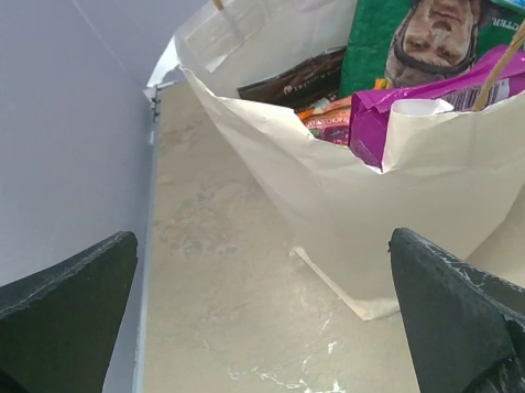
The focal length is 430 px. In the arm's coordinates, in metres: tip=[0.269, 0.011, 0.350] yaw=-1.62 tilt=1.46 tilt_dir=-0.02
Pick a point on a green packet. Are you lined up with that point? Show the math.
Green packet: pixel (428, 18)
Going straight down, the gripper lands at: (365, 386)
Error right in the image ≈ 0.106 m
Error up in the image ≈ 0.245 m
Image right, in the arm's axes = (cos(yaw), sin(yaw)) = (cos(-1.62), sin(-1.62)) = (-0.049, -0.999)
Image up, in the arm's axes = (-sin(yaw), cos(yaw)) = (0.999, -0.049)
Move = error right · image right + error up · image up = 0.106 · (-0.049, -0.999) + 0.245 · (0.999, -0.049) = (0.240, -0.118) m
Target = tip + move = (0.269, 0.011) + (0.240, -0.118) = (0.509, -0.107) m
Distance to move = √(0.240² + (-0.118)²) = 0.267 m
Lined up (within 0.02 m)? 0.267 ≥ 0.02, so no
